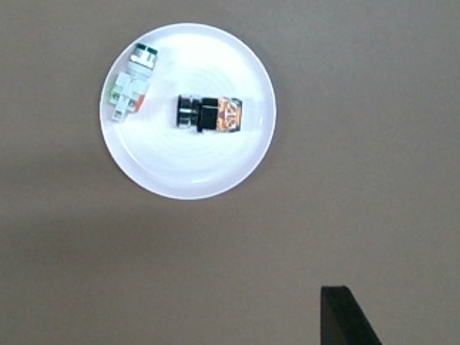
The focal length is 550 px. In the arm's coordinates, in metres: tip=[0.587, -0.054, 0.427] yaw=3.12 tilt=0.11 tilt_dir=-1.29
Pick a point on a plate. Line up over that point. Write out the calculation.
Plate: pixel (177, 163)
Going straight down, the gripper lands at: (194, 149)
Offset right in the picture ~ -0.019 m
Offset up in the picture ~ -0.014 m
Picture right, in the arm's axes = (cos(yaw), sin(yaw)) = (cos(3.12), sin(3.12)) = (-1.000, 0.022)
Picture up, in the arm's axes = (-sin(yaw), cos(yaw)) = (-0.022, -1.000)
Move = offset right * picture right + offset up * picture up = -0.019 * (-1.000, 0.022) + (-0.014) * (-0.022, -1.000) = (0.019, 0.014) m
Target = tip + move = (0.587, -0.054) + (0.019, 0.014) = (0.606, -0.040) m
Length of the move = sqrt(0.019**2 + 0.014**2) = 0.024 m
Already lined up (within 0.02 m)? 0.024 >= 0.02, so no
